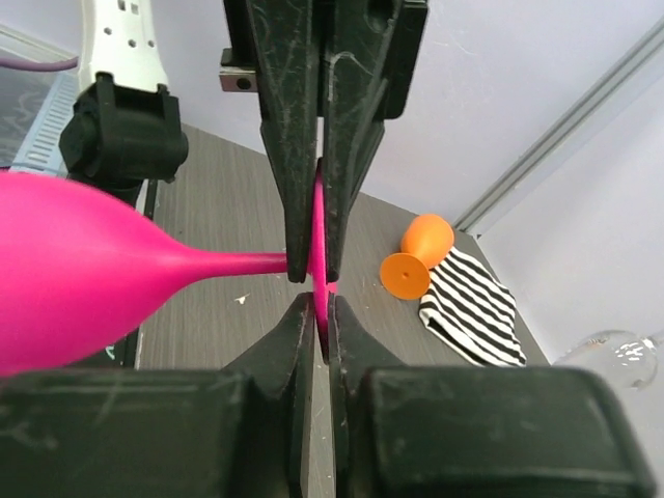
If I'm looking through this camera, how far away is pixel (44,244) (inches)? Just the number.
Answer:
5.0
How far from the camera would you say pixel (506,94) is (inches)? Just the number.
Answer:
29.5
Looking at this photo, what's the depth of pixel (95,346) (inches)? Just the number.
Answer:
5.7
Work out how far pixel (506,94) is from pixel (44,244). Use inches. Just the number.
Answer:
31.8
